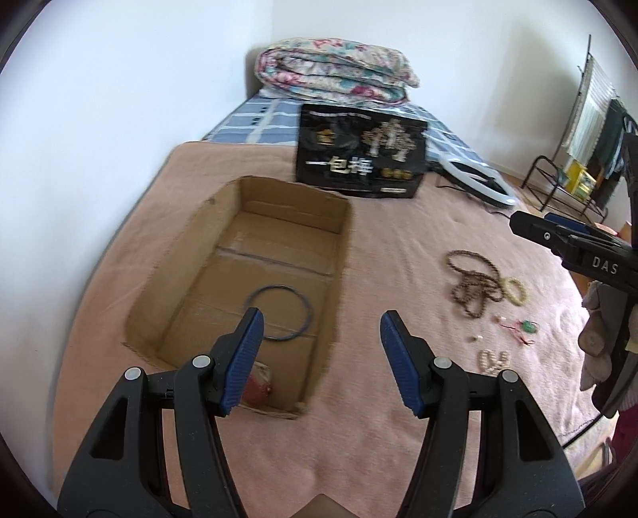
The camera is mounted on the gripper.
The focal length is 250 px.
* **viewer distance to the spot at pixel x=382, y=185:** 42 centimeters
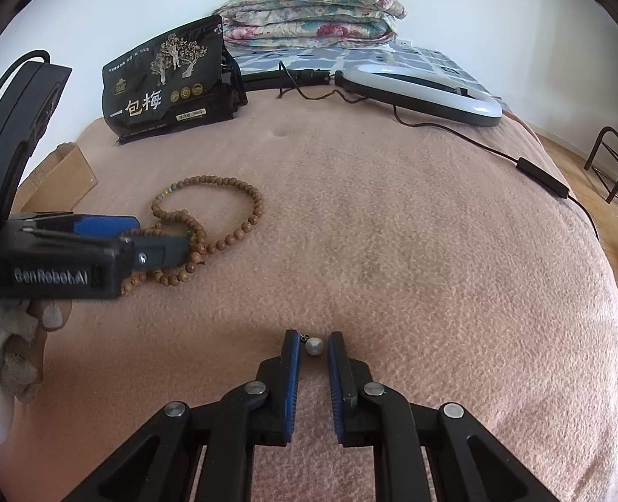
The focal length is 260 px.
* **viewer distance to the spot at pixel x=133, y=295:** 14 centimeters
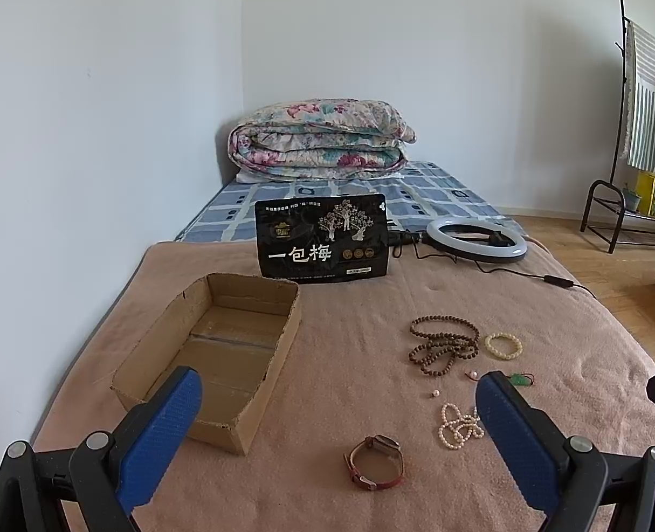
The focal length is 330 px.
* **viewer distance to the spot at pixel x=57, y=305:** 39 centimeters
